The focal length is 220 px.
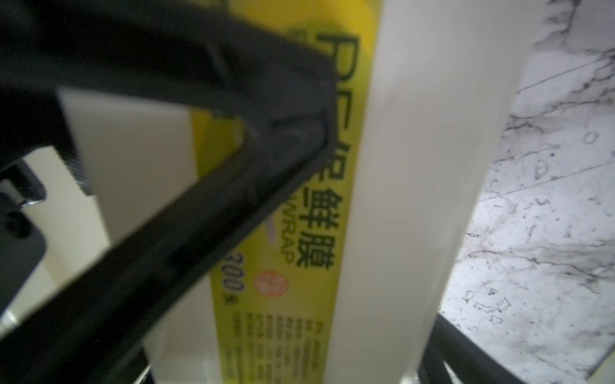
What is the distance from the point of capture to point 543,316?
0.149 metres

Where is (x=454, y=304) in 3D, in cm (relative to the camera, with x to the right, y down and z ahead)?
(11.3, 7.9, 15.7)

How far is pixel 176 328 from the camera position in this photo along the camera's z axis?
2.51 inches

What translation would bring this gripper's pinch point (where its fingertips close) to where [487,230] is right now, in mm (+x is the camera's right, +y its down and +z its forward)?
(116, -26, 40)

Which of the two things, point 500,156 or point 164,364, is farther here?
point 500,156

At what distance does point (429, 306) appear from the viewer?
62 millimetres

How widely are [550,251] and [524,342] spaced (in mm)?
76

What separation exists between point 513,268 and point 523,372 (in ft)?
0.321

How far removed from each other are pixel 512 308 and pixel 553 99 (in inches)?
5.12

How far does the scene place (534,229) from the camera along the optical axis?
0.426 feet

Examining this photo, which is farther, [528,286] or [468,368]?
[528,286]

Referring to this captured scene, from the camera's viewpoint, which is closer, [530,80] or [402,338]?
[402,338]

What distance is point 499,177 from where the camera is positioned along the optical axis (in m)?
0.123

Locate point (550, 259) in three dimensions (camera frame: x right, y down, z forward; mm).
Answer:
(157, 42, 135)

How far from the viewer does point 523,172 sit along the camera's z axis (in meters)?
0.120

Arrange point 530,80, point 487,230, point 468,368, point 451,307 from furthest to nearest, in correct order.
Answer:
point 451,307 > point 487,230 > point 530,80 > point 468,368

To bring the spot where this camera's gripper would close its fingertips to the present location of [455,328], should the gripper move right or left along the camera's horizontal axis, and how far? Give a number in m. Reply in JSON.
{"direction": "right", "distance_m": 0.053}

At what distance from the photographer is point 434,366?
0.255 ft

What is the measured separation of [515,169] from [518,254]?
0.055 metres

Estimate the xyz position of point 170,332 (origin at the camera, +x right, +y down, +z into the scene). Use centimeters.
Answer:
(-3.9, 4.0, 6.4)

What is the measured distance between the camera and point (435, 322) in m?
0.078

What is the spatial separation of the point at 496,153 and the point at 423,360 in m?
0.107

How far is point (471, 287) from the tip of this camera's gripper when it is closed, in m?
0.132

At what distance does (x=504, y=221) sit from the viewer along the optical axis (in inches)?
5.16

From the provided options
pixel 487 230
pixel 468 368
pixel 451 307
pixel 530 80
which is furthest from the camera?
pixel 451 307

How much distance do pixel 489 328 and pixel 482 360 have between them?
5.63 inches

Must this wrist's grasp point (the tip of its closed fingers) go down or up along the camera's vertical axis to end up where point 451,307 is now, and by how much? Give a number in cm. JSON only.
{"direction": "down", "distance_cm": 3.1}
